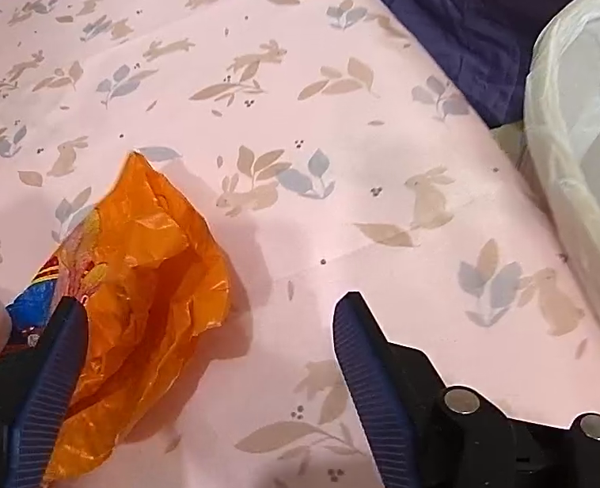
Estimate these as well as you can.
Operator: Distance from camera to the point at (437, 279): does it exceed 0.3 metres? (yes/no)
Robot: No
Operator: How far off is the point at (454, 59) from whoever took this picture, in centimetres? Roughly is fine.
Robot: 64 centimetres
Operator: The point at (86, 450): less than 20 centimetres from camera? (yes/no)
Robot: Yes
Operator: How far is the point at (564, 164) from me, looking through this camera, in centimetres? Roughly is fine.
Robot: 15 centimetres
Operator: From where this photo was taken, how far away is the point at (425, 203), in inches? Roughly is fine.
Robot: 7 inches
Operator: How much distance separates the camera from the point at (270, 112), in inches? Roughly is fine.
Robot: 8 inches
